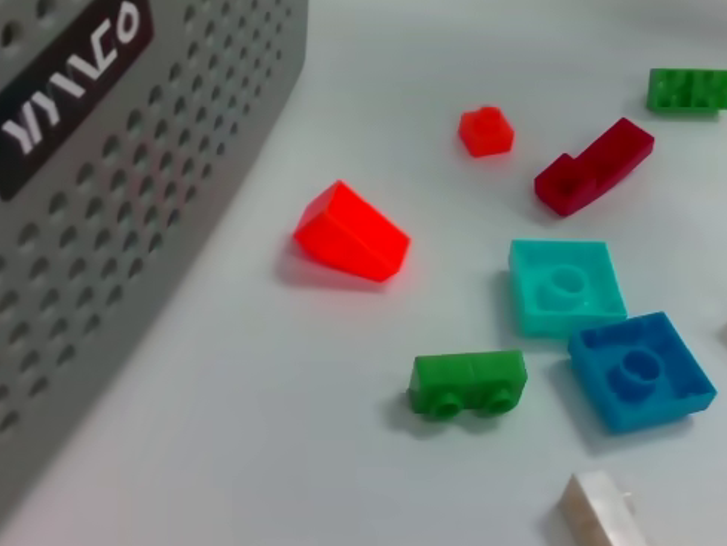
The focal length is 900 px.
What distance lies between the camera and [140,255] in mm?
238

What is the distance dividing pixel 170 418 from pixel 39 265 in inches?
2.95

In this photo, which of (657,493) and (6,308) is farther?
(657,493)

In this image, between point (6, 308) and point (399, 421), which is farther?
point (399, 421)

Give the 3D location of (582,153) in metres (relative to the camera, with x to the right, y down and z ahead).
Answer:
(0.080, -0.044, 0.330)

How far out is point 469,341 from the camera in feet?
0.921

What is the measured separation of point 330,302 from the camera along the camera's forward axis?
0.287 metres

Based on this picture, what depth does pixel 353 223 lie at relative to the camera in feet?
0.936

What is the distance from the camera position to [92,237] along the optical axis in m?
0.212

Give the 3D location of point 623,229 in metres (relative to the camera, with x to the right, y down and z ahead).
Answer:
(0.092, -0.015, 0.320)

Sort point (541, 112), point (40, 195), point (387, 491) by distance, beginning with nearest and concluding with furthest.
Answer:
point (40, 195) < point (387, 491) < point (541, 112)

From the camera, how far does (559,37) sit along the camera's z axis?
398 mm

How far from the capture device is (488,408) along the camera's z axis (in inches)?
10.15

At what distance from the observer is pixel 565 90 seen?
0.373m

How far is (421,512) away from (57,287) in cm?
10.9

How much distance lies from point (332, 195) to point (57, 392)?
0.341 ft

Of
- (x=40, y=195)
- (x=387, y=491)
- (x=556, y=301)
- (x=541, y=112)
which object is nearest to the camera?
(x=40, y=195)

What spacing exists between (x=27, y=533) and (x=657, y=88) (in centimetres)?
27.8

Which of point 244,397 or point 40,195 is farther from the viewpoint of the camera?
point 244,397

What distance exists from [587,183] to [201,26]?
149 millimetres

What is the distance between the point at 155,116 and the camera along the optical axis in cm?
22.3

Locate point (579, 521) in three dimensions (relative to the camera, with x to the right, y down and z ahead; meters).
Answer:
(0.056, 0.065, 0.236)

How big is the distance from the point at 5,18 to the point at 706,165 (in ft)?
0.882
